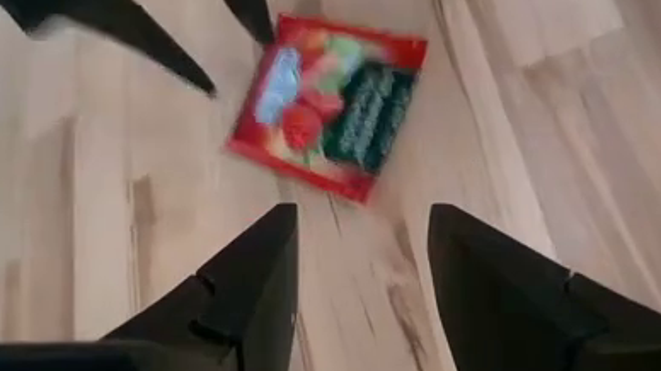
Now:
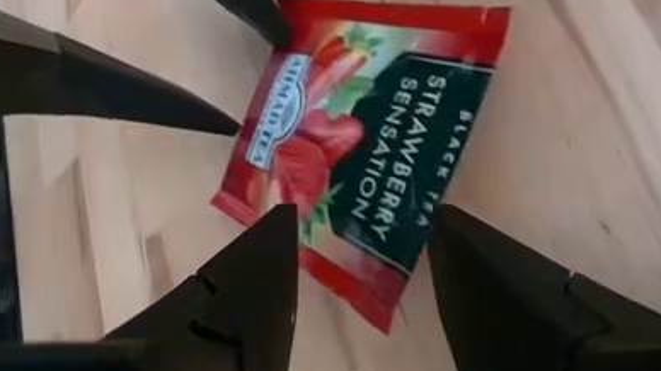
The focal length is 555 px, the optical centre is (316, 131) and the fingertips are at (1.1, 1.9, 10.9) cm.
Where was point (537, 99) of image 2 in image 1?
[438, 106]
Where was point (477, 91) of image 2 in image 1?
[410, 85]
